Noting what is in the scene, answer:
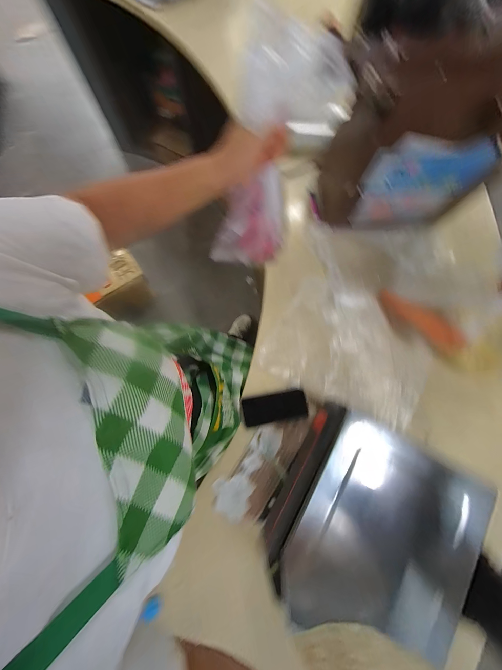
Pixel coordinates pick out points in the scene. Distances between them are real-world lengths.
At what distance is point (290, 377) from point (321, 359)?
9.1 cm

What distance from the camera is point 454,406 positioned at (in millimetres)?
652

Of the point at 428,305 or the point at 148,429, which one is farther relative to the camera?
the point at 428,305

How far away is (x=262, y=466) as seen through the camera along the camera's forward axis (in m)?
0.57

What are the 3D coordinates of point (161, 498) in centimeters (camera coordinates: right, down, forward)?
(-8.8, 16.1, 24.0)

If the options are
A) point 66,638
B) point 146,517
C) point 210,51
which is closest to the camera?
point 66,638

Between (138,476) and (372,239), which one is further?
(372,239)

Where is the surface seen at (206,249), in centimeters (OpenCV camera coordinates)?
(-24.3, -47.1, 134.6)

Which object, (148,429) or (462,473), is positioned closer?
(148,429)

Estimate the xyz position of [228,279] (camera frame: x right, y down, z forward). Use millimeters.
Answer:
(-134, -323, 1435)

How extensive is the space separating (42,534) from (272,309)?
1.821 ft

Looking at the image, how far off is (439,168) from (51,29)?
266.4cm

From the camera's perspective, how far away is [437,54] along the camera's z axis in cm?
38.0

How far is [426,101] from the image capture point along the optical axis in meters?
0.42

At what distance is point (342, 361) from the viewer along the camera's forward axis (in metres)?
0.62

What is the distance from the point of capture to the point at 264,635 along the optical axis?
0.40 metres

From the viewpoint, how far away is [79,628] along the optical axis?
0.546 ft

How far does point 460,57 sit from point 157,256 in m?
1.27

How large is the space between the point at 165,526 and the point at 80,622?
0.08m

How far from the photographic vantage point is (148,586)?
0.744ft

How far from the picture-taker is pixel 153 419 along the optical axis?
0.25 metres

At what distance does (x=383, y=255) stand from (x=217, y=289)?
97.7 centimetres

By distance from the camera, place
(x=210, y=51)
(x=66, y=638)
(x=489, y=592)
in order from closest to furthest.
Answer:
(x=66, y=638)
(x=489, y=592)
(x=210, y=51)
